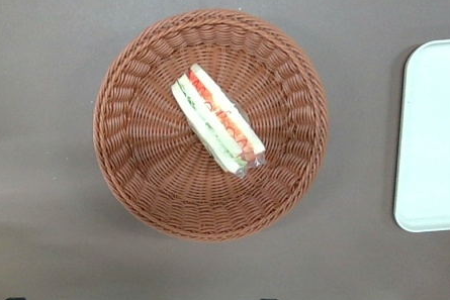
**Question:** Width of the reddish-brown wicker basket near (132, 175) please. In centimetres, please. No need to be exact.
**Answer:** 29

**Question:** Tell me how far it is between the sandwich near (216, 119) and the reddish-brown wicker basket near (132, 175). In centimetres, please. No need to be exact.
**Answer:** 16

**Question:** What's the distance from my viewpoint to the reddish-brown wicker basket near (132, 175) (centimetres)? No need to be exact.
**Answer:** 54

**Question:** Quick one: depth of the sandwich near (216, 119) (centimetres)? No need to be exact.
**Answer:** 45

